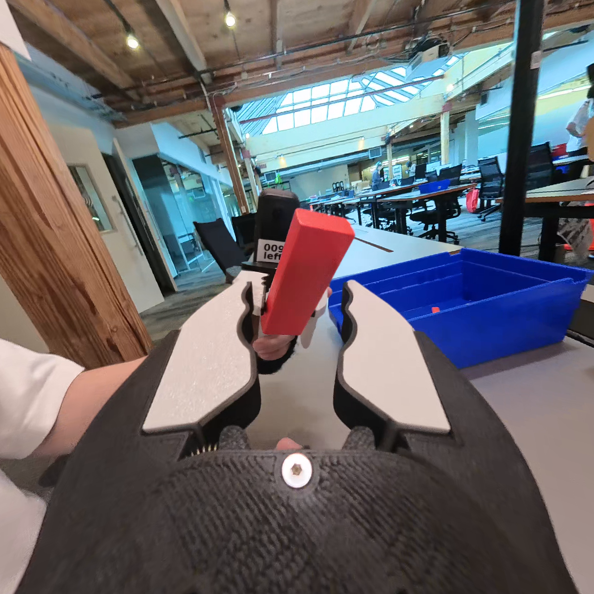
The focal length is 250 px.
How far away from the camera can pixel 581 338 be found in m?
0.35

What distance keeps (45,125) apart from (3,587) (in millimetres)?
917

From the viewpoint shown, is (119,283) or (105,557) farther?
(119,283)

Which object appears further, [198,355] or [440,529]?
[198,355]

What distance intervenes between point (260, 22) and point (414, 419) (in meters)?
5.09

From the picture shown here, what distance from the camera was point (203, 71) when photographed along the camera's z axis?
3.72 metres

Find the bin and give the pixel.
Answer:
(466,299)

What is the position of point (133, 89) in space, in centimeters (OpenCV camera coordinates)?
(-252.8, -320.6, 384.6)

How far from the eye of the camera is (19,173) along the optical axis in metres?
0.57

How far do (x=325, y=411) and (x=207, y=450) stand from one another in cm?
28.0

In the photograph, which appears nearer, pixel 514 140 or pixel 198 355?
pixel 198 355

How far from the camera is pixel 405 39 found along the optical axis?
413.2 cm

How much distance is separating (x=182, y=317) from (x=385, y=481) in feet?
10.73

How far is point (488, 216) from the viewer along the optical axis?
4571 millimetres

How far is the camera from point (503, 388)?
0.30 meters

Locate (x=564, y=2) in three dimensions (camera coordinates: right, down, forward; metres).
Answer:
(4.416, -4.850, 4.110)

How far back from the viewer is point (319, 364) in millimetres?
410

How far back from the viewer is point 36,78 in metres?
2.87

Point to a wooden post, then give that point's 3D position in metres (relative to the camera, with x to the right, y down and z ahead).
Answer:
[48,225], at (-0.606, -0.175, 0.608)
